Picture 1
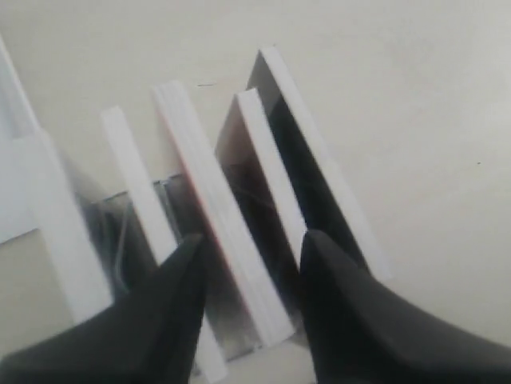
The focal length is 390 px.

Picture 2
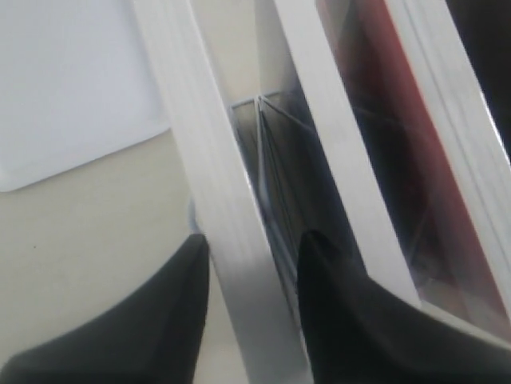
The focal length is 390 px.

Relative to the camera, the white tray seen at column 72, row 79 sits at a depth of 35.6 centimetres.
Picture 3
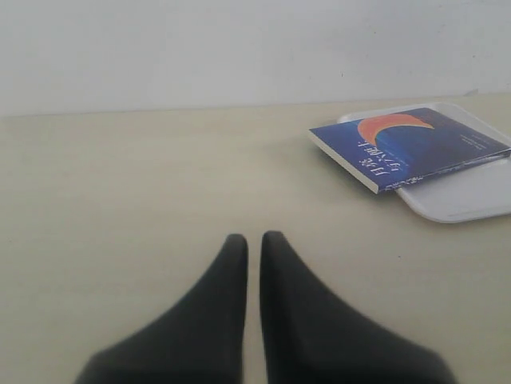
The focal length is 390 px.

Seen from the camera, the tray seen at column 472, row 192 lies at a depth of 44.3 centimetres.
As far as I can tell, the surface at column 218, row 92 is 67.4 centimetres from the camera.
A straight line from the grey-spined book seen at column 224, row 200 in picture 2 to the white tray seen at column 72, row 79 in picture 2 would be 29.9 centimetres long.
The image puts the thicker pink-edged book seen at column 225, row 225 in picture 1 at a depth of 19.2 centimetres.
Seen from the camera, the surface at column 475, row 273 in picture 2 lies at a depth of 11.6 centimetres.
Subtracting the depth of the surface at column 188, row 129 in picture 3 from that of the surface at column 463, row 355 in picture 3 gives -33.2 centimetres.
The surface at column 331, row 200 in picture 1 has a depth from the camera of 20.8 centimetres.
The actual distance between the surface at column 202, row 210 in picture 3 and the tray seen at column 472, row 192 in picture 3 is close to 30.2 centimetres.
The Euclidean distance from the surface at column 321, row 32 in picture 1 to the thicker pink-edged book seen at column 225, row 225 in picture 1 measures 35.7 centimetres.
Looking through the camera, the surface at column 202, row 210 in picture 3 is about 44.1 centimetres away.
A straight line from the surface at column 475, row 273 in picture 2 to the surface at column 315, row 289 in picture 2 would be 5.3 centimetres long.
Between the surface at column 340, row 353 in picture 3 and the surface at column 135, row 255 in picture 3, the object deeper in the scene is the surface at column 135, row 255 in picture 3.
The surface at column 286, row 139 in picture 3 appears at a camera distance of 57.4 centimetres.
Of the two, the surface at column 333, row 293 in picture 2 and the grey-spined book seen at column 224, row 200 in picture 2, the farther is the grey-spined book seen at column 224, row 200 in picture 2.
